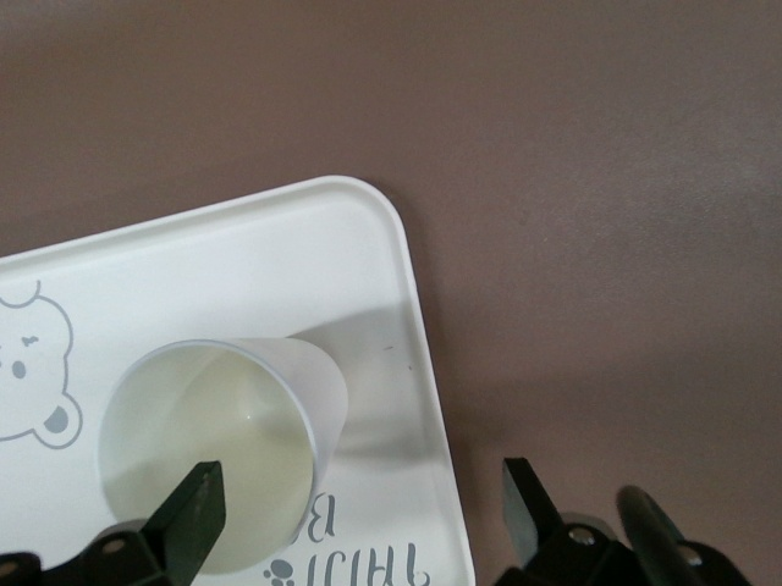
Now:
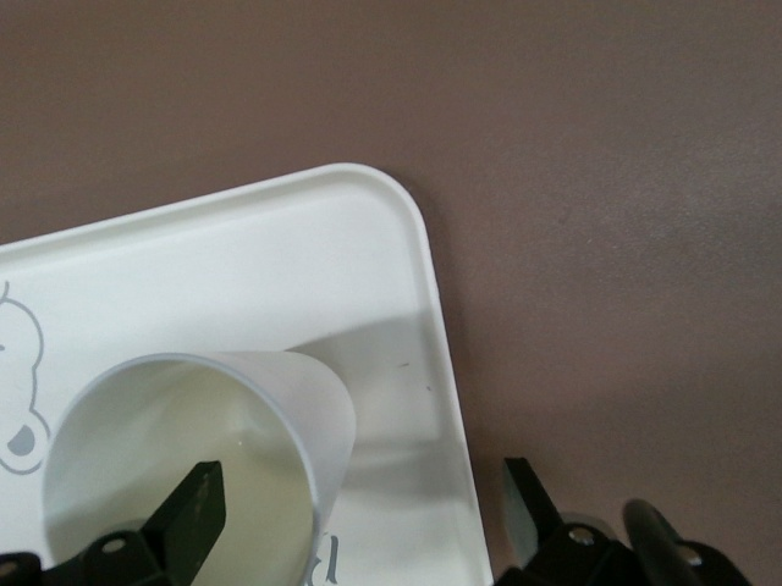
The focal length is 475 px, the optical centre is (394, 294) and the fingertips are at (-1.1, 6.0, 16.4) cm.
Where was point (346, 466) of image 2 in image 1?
[339, 432]
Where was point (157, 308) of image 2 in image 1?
[173, 302]
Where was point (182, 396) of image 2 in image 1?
[202, 376]
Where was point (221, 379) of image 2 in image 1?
[233, 362]
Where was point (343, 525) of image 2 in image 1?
[339, 485]
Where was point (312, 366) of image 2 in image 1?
[309, 350]
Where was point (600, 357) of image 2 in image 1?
[556, 339]
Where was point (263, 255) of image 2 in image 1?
[264, 256]
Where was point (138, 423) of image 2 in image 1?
[167, 398]
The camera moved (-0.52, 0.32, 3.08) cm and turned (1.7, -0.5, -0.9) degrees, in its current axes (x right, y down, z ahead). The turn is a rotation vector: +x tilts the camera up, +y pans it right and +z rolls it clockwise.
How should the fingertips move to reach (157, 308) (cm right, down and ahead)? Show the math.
Same point in image 1: (173, 302)
Lens distortion: small
Corrected for the turn = (173, 302) rotated by (-1.7, 0.5, 0.9) degrees = (178, 313)
Parallax in x = 178 - 157 = 21 px
Pixels from centre = 178 - 394 = -216 px
Depth = (focal length * move right - pixels from centre * move ahead) / parallax = (475 * (-0.52) - (-216) * 3.08) / 21 = (-247 - (-665.28)) / 21 = 418.28 / 21 = 19.9 cm
Right of the camera = (x - centre x) * depth / focal length = (157 - 394) * 19.9 / 475 = -9.9 cm
Down from the camera = (y - centre y) * depth / focal length = (308 - 294) * 19.9 / 475 = 0.6 cm
Offset = (right, down, depth) - fingertips = (-9.9, 0.6, 19.9) - (-1.1, 6.0, 16.4) = (-8.8, -5.4, 3.5) cm
Would the fingertips close on that exact spot? no
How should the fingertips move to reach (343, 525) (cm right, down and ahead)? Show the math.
Same point in image 1: (339, 485)
Lens distortion: small, but the shift is too small to rely on once the turn is undone
Estimated depth: about 19.6 cm
Right of the camera = (x - centre x) * depth / focal length = (343 - 394) * 19.6 / 475 = -2.1 cm
Down from the camera = (y - centre y) * depth / focal length = (525 - 294) * 19.6 / 475 = 9.5 cm
Offset = (right, down, depth) - fingertips = (-2.1, 9.5, 19.6) - (-1.1, 6.0, 16.4) = (-1.0, 3.5, 3.2) cm
Would the fingertips close on that exact spot? no
